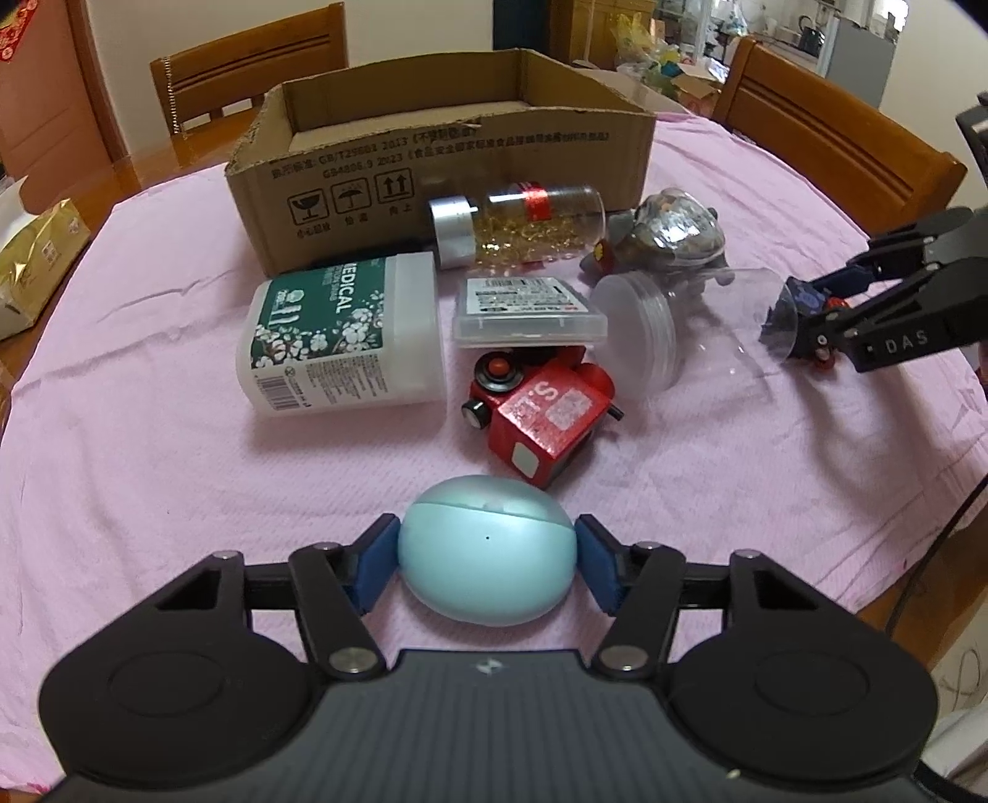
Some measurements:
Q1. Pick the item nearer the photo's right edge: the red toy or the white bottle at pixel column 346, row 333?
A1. the red toy

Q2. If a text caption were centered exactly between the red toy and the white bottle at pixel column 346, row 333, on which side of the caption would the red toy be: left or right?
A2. right

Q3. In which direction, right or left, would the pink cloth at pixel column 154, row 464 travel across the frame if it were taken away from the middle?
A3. left

